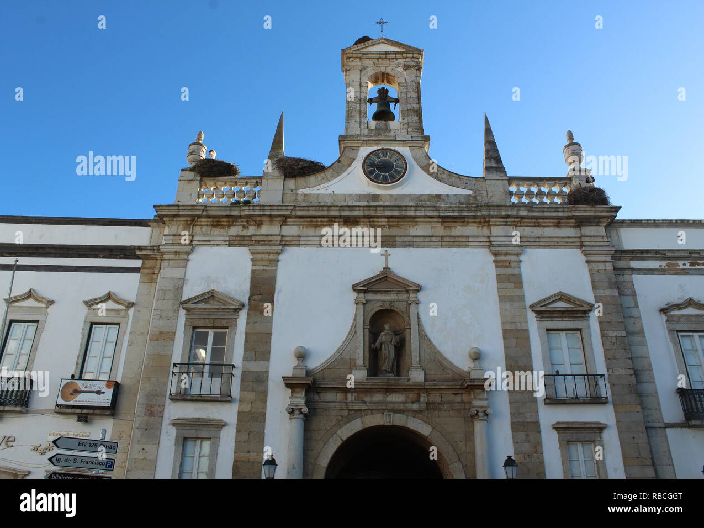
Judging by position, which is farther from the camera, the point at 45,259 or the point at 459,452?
the point at 45,259

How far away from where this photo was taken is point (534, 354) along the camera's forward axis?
39.6 ft

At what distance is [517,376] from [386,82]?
8.57 m

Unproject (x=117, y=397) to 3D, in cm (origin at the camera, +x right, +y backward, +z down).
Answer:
(-474, -1199, 270)

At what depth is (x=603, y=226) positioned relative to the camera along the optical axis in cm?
1338

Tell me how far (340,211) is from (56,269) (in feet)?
21.6

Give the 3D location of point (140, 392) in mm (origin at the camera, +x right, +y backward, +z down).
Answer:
(-4200, -11783, 2559)

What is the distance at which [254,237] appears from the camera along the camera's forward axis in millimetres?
13270

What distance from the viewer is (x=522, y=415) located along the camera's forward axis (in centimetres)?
1147

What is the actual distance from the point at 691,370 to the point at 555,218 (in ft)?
13.7

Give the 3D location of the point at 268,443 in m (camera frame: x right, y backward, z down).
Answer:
(-1.59, -11.33, 3.42)

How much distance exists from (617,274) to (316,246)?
6.69 meters

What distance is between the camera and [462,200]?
1381 cm

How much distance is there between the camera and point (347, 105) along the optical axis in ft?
50.1

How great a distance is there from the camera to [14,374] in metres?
12.4

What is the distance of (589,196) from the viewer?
538 inches

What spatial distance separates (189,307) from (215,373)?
1.57m

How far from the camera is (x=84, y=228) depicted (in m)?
14.0

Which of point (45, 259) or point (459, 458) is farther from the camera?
point (45, 259)

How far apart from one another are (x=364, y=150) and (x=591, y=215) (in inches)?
215

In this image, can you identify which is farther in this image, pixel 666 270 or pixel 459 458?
pixel 666 270
